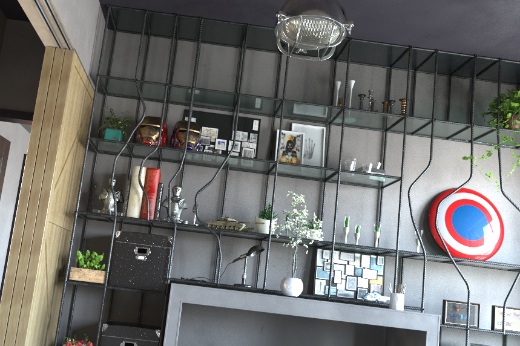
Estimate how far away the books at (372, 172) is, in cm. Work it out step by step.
Endpoints: (355, 170), (385, 172)
Real size ≈ 27.8 cm
Size in the image = √((385 − 355)² + (172 − 170)²) = 30 px
Focal length ≈ 540 px
Depth = focal length × real size ÷ size in the image = 540 × 27.8 ÷ 30 = 500.4 cm
